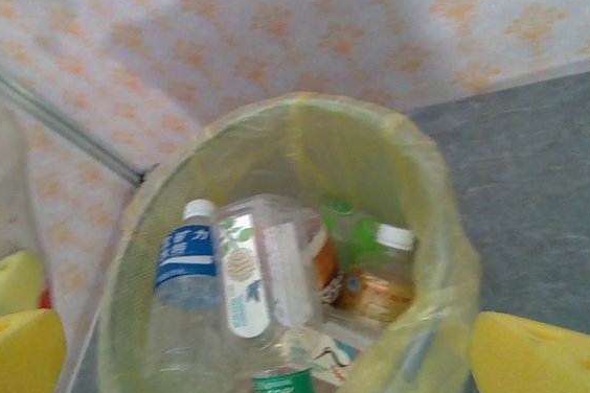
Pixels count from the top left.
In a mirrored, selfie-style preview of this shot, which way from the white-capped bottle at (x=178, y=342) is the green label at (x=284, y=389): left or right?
left
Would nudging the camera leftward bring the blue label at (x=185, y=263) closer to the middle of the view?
yes
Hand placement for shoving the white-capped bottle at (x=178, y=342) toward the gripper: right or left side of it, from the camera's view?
left
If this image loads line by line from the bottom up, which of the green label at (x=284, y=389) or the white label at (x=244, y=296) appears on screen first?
the green label
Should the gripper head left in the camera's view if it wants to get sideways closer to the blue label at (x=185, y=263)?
yes
